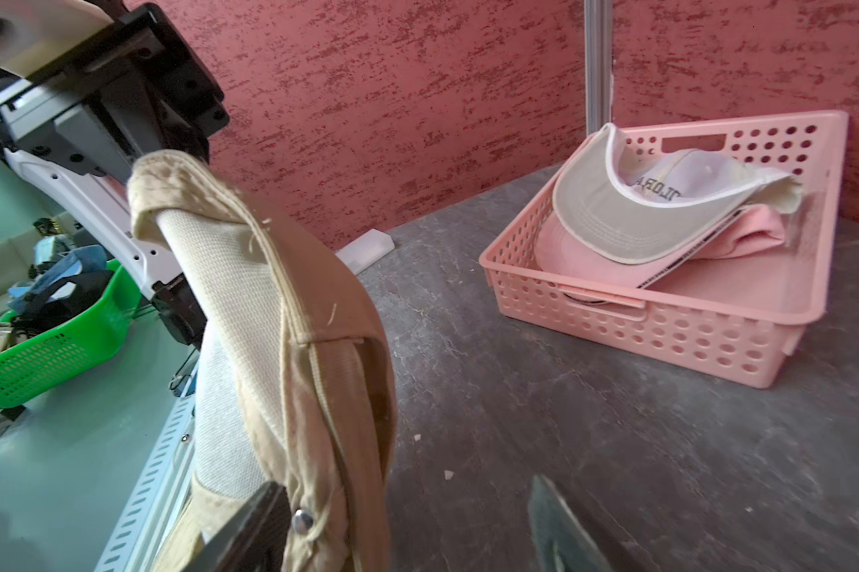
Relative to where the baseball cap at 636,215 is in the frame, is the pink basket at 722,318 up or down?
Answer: Down
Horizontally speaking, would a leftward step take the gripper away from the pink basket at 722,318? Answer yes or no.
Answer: Yes
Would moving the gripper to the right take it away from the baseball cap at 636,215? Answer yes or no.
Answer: No
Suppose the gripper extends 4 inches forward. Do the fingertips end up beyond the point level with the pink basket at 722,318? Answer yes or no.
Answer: No
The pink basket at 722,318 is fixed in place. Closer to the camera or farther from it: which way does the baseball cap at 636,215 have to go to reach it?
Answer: Closer
